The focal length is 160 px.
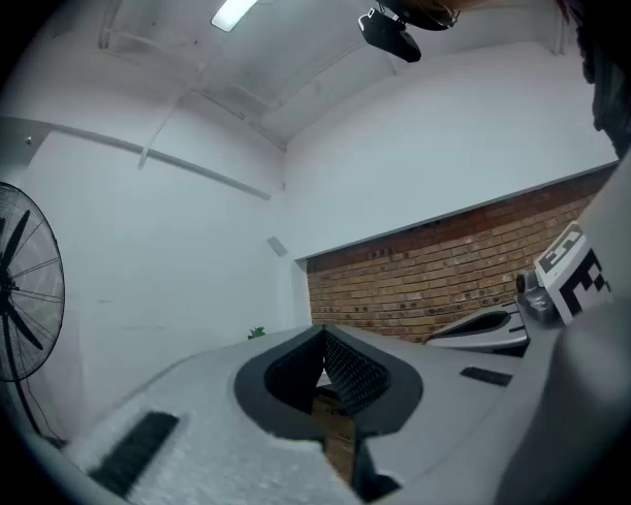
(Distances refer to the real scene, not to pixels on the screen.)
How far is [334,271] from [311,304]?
0.43 meters

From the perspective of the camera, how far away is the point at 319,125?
164.8 centimetres

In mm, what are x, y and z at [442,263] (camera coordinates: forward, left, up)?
(861, -845, -80)

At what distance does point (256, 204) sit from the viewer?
5.104 feet

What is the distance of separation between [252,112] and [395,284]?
2.55 metres

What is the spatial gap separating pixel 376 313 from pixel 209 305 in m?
1.26

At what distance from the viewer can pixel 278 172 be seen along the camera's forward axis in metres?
1.81

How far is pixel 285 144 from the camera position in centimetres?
199.4

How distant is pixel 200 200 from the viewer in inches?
43.47

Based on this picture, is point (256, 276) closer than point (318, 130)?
Yes

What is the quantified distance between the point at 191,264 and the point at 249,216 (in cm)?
70.7

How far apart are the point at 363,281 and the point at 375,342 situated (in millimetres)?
1218

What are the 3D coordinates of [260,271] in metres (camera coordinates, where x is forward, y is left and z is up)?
(1.424, 0.515, -0.176)

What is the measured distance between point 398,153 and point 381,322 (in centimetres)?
132.7

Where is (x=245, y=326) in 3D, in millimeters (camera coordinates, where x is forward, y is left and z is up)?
(1166, 582, -616)

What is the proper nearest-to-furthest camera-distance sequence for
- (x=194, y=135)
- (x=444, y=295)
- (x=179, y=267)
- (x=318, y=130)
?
1. (x=444, y=295)
2. (x=179, y=267)
3. (x=194, y=135)
4. (x=318, y=130)

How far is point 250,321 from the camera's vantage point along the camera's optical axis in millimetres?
1214

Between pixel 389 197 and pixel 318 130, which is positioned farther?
pixel 318 130

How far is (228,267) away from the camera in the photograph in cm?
120.0

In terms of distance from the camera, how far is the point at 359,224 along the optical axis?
3.768 feet

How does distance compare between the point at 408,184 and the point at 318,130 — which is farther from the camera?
the point at 318,130

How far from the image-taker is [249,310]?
4.065ft

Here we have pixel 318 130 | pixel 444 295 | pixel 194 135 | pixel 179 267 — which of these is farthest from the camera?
pixel 318 130
